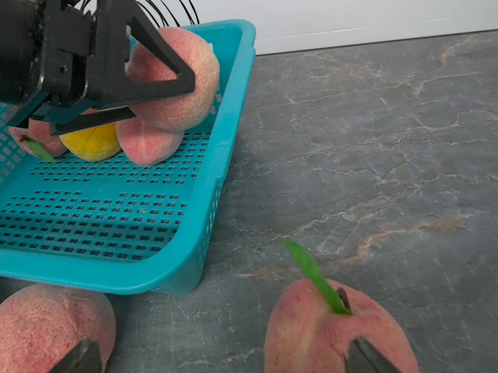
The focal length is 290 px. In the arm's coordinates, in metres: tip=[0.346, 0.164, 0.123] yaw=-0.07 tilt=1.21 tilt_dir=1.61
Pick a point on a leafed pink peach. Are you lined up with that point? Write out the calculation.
Leafed pink peach: at (311, 346)
Spot straight below the gripper: (264, 364)
Gap right in the image ~ 0.025 m
Gap up in the image ~ 0.003 m
Image right, in the arm's axes = (cos(yaw), sin(yaw)) = (cos(-0.07), sin(-0.07)) = (0.998, -0.070)
Image up, in the arm's axes = (-sin(yaw), cos(yaw)) = (0.070, 0.998)
Move = gap right * image right + gap up * image up = 0.025 * (0.998, -0.070) + 0.003 * (0.070, 0.998) = (0.025, 0.001) m
Goal = tip + move = (0.346, 0.164) + (0.025, 0.001) = (0.371, 0.165) m
Length of the move = sqrt(0.025**2 + 0.001**2) = 0.025 m
Lined up (within 0.02 m)? 0.025 >= 0.02, so no
